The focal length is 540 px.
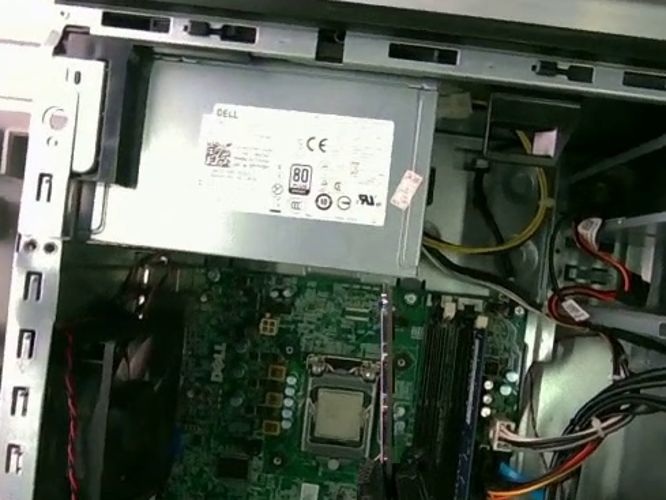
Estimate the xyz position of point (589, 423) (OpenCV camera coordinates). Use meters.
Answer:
(0.149, 0.101, 0.302)

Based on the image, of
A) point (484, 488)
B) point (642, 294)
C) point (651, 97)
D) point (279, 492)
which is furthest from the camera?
point (279, 492)

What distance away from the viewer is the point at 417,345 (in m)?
0.356

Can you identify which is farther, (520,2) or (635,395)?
(520,2)

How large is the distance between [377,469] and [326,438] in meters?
0.214

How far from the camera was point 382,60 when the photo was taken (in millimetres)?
210

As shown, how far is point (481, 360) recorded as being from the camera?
0.335 meters

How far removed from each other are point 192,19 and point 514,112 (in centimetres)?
13.2

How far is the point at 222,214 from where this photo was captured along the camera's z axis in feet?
0.724

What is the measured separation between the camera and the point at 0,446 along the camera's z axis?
0.205 meters

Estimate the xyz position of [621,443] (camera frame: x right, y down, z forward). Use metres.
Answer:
(0.204, 0.137, 0.364)

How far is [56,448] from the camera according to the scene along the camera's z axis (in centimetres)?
21.5

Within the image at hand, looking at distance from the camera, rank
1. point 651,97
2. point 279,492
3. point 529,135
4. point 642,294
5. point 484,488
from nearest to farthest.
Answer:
1. point 651,97
2. point 529,135
3. point 642,294
4. point 484,488
5. point 279,492

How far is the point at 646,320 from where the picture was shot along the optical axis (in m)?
0.228

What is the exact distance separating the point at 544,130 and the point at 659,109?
0.049 metres

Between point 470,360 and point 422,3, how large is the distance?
246mm

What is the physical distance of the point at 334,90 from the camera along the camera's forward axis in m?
0.219

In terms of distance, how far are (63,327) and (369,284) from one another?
0.193 metres

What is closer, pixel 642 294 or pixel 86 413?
pixel 86 413

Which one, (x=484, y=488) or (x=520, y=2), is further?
(x=520, y=2)

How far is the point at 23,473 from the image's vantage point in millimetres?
205

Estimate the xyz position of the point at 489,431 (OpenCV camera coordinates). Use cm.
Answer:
(10.0, 11.6, 33.5)

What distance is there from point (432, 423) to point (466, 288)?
9.2cm
